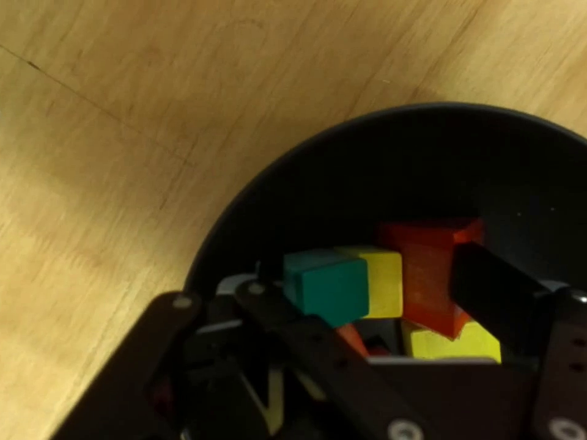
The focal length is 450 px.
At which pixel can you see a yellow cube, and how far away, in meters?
[386, 285], 0.174 meters

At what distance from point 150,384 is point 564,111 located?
19.7cm

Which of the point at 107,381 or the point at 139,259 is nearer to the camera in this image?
the point at 107,381

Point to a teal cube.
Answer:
[335,291]

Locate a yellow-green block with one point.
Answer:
(456,341)

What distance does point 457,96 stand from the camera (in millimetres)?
194

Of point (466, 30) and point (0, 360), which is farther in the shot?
point (0, 360)

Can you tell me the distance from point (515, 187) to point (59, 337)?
0.21 meters

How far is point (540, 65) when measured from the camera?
0.19 m

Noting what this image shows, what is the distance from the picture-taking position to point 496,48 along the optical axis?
0.626ft

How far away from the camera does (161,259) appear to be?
8.22 inches

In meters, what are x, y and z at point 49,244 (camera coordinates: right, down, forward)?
(-0.113, 0.011, 0.209)

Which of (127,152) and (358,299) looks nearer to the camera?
(358,299)

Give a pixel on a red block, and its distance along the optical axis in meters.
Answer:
(426, 274), 0.169 meters

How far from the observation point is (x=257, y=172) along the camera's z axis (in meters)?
0.20

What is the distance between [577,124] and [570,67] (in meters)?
0.03

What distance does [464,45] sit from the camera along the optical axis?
0.19 m

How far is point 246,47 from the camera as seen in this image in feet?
0.64

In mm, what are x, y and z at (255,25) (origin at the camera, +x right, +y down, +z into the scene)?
(-16, -83, 192)

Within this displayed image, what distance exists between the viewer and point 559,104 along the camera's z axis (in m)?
0.19

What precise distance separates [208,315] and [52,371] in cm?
14.7
